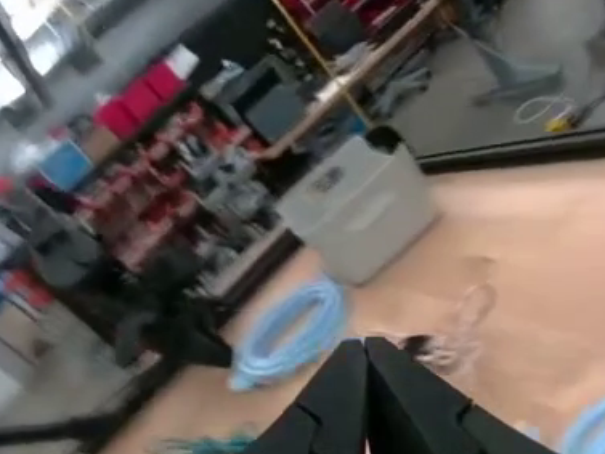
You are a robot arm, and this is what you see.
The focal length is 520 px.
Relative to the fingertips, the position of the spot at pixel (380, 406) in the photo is lower.
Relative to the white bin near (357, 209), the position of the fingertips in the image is lower.
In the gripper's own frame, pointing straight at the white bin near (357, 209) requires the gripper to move down.
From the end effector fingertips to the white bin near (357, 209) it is 0.39 m.
